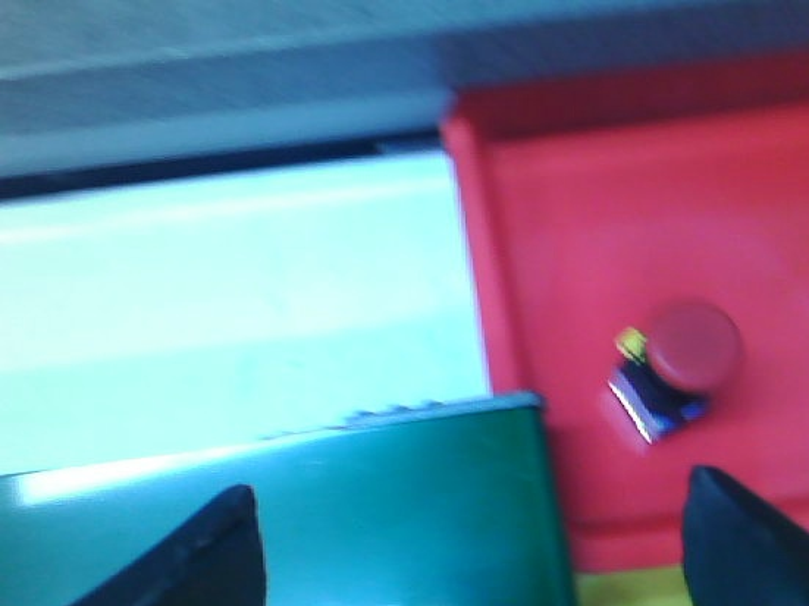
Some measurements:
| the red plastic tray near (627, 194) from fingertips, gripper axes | 0.086 m right / 0.002 m up / 0.312 m forward |
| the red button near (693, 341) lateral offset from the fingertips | 0.087 m right |
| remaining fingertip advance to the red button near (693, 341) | 0.173 m |
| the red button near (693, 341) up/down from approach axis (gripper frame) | 0.033 m down |
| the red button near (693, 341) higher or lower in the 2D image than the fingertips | higher |
